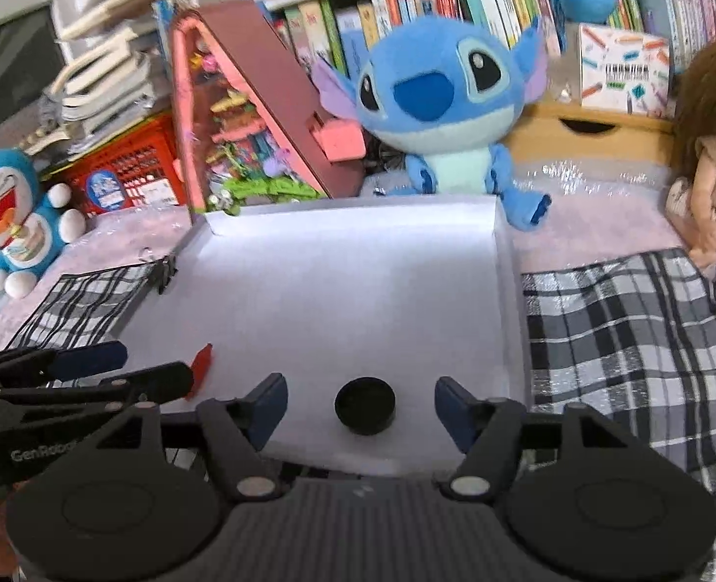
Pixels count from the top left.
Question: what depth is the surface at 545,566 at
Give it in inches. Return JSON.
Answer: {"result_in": 1.4}

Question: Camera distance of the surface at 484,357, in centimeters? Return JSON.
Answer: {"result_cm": 21.7}

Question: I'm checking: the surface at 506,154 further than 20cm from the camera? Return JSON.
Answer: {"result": true}

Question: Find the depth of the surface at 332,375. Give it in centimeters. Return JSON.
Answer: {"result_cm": 22.9}

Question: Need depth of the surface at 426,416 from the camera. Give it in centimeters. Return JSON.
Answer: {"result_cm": 19.5}

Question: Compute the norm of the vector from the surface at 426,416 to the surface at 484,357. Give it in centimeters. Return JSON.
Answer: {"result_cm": 5.4}

